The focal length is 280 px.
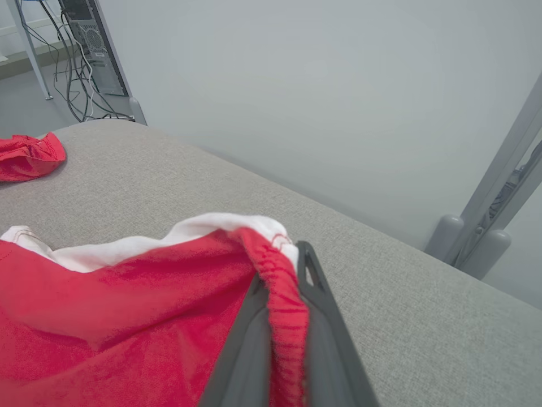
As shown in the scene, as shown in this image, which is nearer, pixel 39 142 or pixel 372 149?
pixel 39 142

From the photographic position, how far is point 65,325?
0.175 meters

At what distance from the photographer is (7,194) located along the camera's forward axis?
349mm

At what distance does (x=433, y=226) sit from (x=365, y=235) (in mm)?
306

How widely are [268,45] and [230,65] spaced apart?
0.387ft

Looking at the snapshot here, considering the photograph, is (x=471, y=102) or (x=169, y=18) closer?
(x=471, y=102)

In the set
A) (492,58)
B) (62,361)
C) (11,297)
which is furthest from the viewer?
(492,58)

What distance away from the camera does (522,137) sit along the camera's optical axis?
1.187 feet

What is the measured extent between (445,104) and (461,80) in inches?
1.43

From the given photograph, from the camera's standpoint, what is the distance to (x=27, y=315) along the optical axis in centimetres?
18.7

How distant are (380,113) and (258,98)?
26.8 centimetres

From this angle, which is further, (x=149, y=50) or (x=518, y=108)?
(x=149, y=50)

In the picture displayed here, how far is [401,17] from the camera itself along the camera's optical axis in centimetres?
38.5

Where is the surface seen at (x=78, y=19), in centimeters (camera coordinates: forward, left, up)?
(116.0, 75.9, 72.3)

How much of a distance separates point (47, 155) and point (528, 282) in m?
0.773

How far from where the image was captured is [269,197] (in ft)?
1.098

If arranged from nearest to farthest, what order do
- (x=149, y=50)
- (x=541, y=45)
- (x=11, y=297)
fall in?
1. (x=11, y=297)
2. (x=541, y=45)
3. (x=149, y=50)

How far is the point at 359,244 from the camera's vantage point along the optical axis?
27.5 cm

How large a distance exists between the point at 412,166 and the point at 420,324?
0.345 meters

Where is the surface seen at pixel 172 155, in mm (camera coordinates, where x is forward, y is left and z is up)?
(417, 142, 69)

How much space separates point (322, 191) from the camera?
64.1 cm

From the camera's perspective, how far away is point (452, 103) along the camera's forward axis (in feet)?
1.297

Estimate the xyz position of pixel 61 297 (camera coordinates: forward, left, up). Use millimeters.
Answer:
(196, 147, -66)
